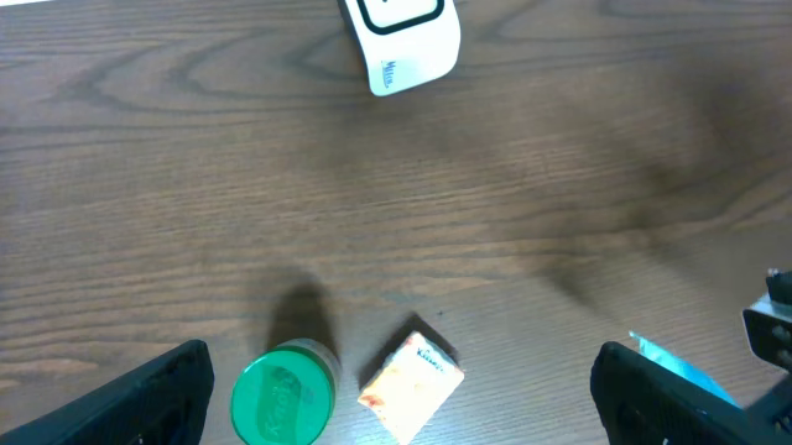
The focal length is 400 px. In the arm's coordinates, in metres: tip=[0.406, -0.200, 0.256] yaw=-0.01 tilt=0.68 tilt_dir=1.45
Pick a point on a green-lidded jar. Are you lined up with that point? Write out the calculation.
Green-lidded jar: pixel (287, 383)
Where the gripper would land if it went straight down: (370, 327)
Error right in the picture ≈ -0.055 m
Error up in the picture ≈ -0.034 m
Picture right, in the arm's axes = (cos(yaw), sin(yaw)) = (cos(-0.01), sin(-0.01)) = (1.000, -0.010)
Picture up, in the arm's axes = (-sin(yaw), cos(yaw)) = (0.010, 1.000)
Move = error right × picture right + error up × picture up = -0.055 × (1.000, -0.010) + (-0.034) × (0.010, 1.000) = (-0.055, -0.033) m
Target = tip + move = (0.406, -0.200) + (-0.055, -0.033) = (0.351, -0.233) m
Length of the move = √((-0.055)² + (-0.033)²) = 0.064 m
Lined up (within 0.02 m)? 0.064 ≥ 0.02, so no
